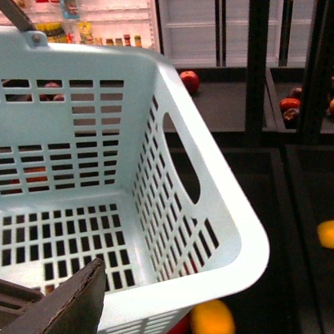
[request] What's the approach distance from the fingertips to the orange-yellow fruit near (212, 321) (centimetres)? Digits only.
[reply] 18.4
